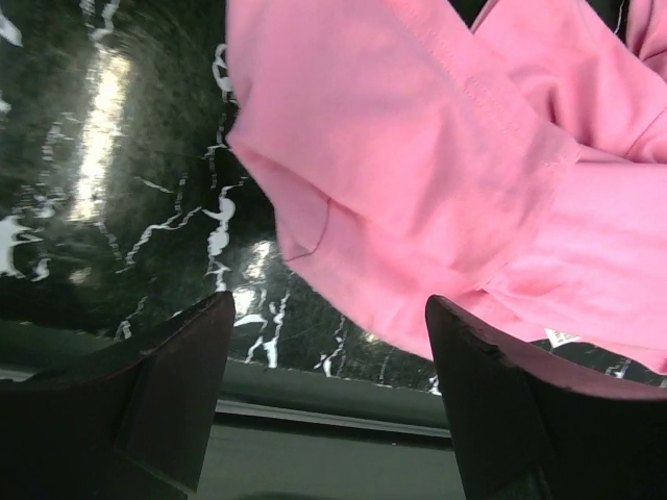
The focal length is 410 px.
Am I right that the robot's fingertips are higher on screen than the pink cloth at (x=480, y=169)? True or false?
false
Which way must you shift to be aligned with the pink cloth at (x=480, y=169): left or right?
right
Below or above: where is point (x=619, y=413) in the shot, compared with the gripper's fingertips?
below
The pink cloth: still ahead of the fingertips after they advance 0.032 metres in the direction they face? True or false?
true
